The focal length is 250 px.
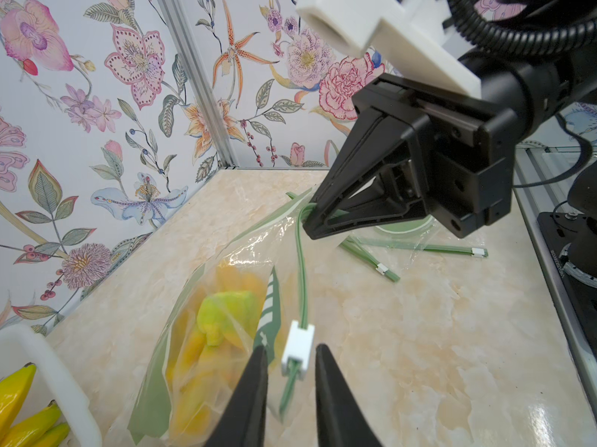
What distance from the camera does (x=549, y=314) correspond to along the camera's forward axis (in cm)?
29.3

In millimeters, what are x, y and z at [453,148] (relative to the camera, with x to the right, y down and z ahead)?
(79, -36, 129)

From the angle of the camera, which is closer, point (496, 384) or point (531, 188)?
point (496, 384)

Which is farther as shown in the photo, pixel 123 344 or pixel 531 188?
pixel 531 188

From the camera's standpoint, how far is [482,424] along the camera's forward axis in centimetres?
23.9

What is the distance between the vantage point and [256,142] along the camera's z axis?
761mm

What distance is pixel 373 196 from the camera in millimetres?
172

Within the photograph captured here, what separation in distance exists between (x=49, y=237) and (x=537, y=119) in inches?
25.60

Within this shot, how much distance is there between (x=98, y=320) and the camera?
0.42 m

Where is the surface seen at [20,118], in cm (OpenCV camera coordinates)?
(-44.9, -15.9, 39.0)

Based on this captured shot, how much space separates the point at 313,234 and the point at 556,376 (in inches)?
11.44

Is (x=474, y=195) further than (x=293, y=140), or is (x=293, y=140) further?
(x=293, y=140)

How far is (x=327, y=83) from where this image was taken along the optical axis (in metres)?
0.59

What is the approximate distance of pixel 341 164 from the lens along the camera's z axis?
15.0cm

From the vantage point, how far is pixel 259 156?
789 millimetres

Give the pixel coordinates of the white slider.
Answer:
(298, 343)

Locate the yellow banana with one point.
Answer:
[190,360]

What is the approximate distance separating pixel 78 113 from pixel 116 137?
0.237 feet

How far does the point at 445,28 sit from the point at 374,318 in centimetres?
29.6
